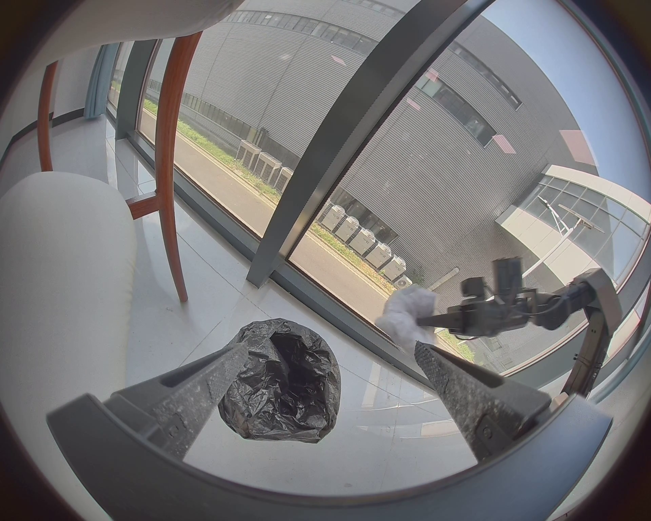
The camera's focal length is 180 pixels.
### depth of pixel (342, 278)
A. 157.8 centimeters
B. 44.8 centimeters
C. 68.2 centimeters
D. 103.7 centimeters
C

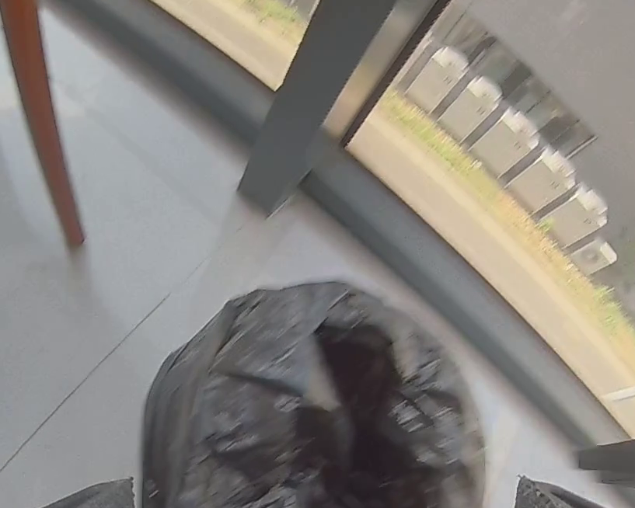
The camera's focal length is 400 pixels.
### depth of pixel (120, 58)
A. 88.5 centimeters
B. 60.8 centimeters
B

